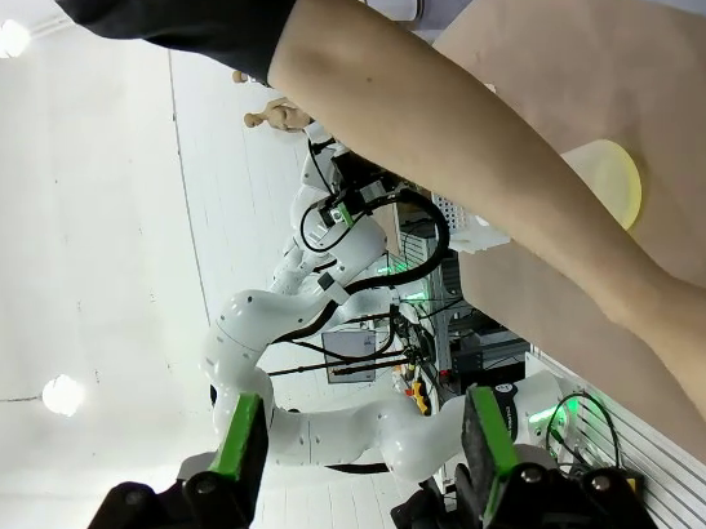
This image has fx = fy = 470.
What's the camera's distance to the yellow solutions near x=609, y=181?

approx. 0.47 m

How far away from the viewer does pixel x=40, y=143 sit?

approx. 3.82 m

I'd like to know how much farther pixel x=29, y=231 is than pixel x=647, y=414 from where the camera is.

approx. 3.46 m

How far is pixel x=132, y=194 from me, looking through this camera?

approx. 4.06 m

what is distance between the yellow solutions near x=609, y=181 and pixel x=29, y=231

approx. 4.92 m

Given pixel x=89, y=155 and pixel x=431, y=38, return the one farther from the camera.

pixel x=89, y=155

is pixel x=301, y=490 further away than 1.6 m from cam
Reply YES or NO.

YES

